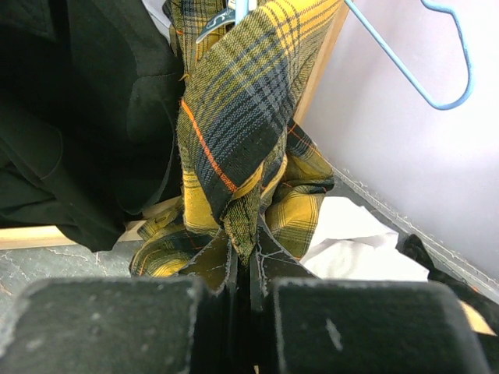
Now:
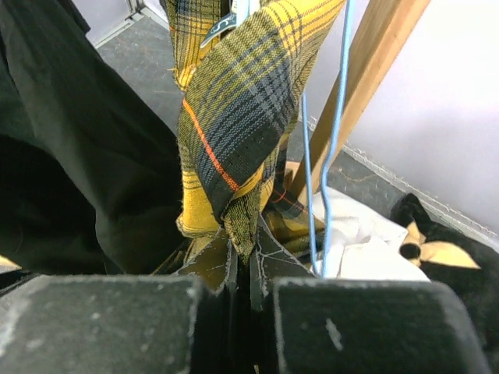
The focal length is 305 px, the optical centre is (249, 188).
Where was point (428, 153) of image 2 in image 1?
[438, 194]
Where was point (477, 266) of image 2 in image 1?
[492, 332]
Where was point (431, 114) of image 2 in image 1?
[446, 154]
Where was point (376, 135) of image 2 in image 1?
[381, 169]
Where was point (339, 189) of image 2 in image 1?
hidden
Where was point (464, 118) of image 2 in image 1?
[484, 161]
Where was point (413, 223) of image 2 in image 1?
hidden
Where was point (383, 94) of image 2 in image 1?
[394, 126]
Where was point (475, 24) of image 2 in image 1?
out of view
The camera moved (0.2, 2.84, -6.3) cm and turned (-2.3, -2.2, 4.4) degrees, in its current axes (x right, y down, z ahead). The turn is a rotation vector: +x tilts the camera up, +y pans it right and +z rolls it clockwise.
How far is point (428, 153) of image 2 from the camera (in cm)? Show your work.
In image 1: (438, 194)
Lens distortion: small
With the camera's turn undone = (438, 194) rotated by (2.3, 2.2, -4.4) degrees = (454, 166)
Shift in x = 454 - 428 = 26 px
Pixels from centre = 454 - 249 = 205 px
Depth = (focal length * move right - pixels from centre * move ahead) / shift = (305 * 0.2 - 205 * (-6.3)) / 26 = (61 - (-1291.5)) / 26 = 1352.5 / 26 = 52.0 cm
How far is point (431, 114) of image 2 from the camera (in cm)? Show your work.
In image 1: (446, 154)
Lens distortion: small
With the camera's turn undone = (446, 154) rotated by (2.3, 2.2, -4.4) degrees = (461, 124)
Shift in x = 461 - 431 = 30 px
Pixels from centre = 461 - 249 = 212 px
Depth = (focal length * move right - pixels from centre * move ahead) / shift = (305 * 0.2 - 212 * (-6.3)) / 30 = (61 - (-1335.6)) / 30 = 1396.6 / 30 = 46.6 cm
